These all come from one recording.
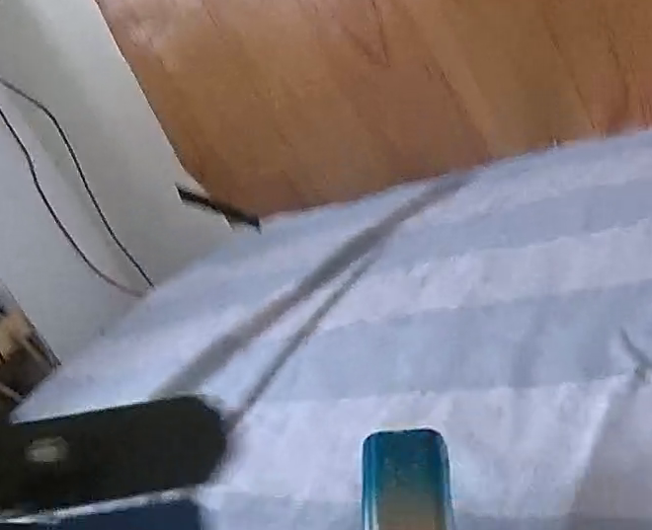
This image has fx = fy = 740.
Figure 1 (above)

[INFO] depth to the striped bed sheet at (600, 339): 24.1 centimeters.
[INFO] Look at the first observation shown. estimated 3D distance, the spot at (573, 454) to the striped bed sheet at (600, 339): 6.0 centimeters.
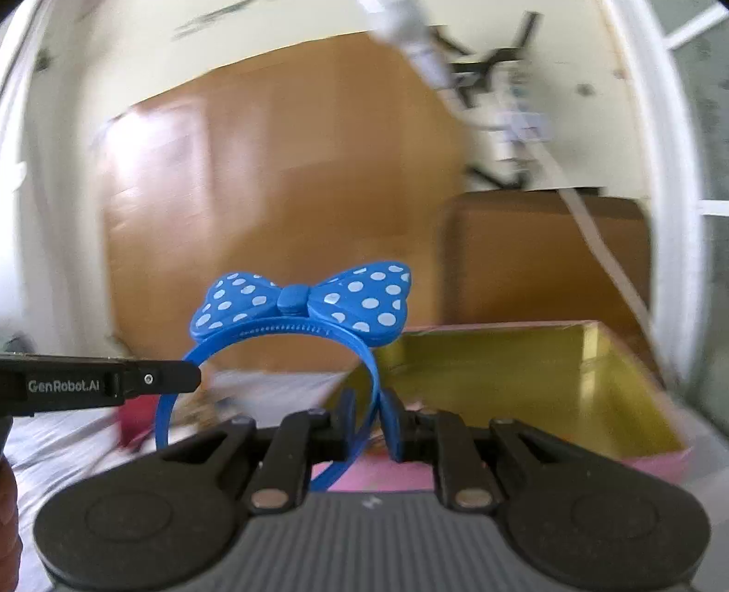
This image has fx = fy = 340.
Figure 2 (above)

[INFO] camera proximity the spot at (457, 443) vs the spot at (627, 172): The spot at (457, 443).
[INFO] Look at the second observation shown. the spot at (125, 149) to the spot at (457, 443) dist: 78.2 centimeters.
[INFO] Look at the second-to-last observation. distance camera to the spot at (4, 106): 80.7 centimeters.
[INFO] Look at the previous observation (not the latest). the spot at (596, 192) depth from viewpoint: 37.2 centimeters.
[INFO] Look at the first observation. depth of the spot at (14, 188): 81.5 centimeters.
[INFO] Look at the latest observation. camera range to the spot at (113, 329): 64.1 centimeters.
